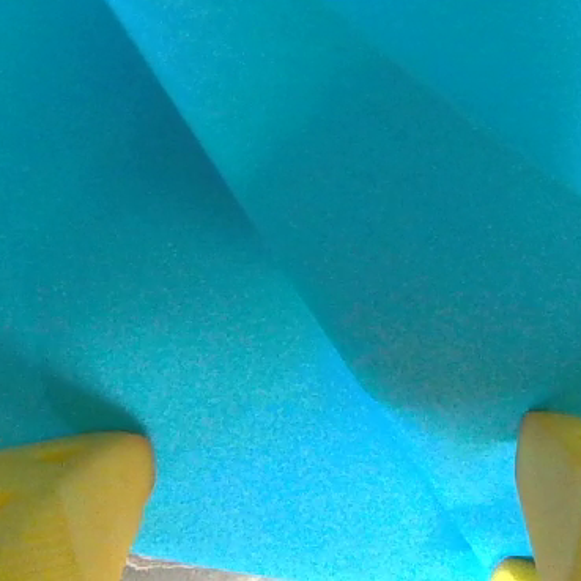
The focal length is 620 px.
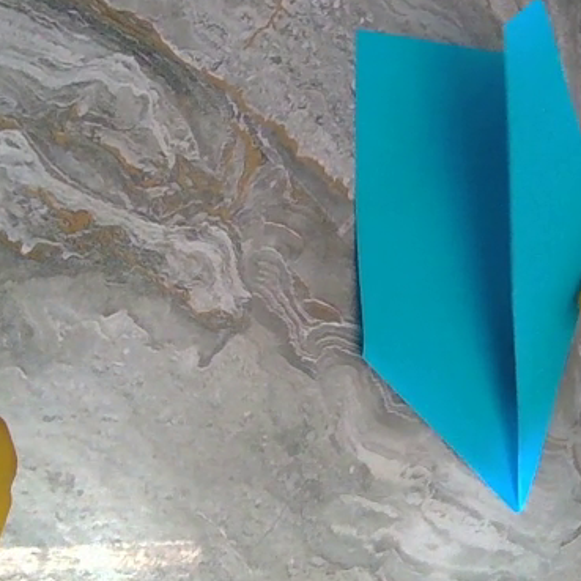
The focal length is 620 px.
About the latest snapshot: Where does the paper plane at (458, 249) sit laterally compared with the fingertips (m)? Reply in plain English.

0.050 m right or so.

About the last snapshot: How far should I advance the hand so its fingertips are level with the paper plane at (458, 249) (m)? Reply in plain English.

0.124 m in the pointing direction.

